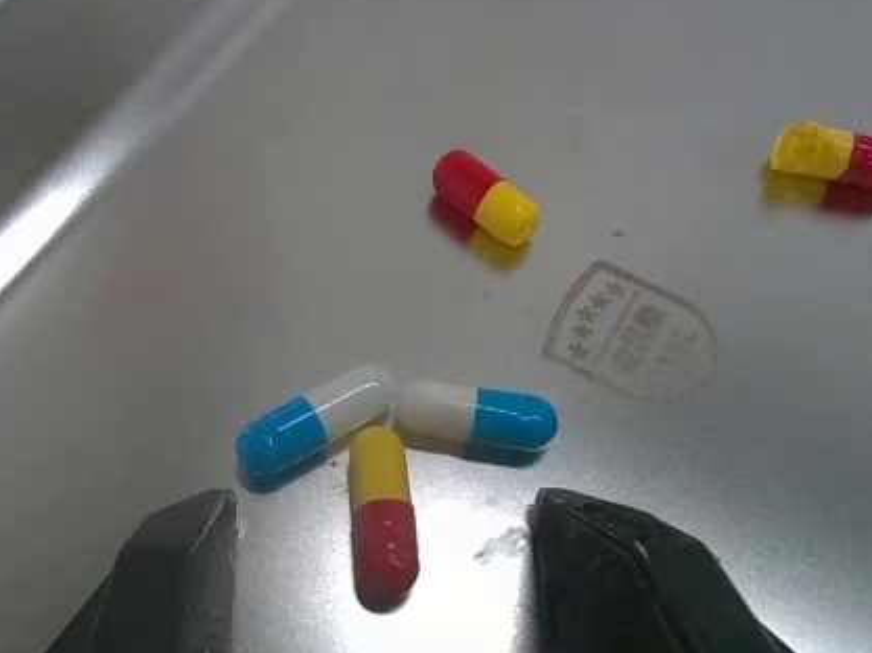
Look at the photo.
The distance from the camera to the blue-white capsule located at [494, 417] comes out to 10.7 cm.
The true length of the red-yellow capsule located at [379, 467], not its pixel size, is 2.2 cm.
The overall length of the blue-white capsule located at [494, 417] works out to 2.0 cm.
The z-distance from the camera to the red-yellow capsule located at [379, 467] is 10.3 cm.
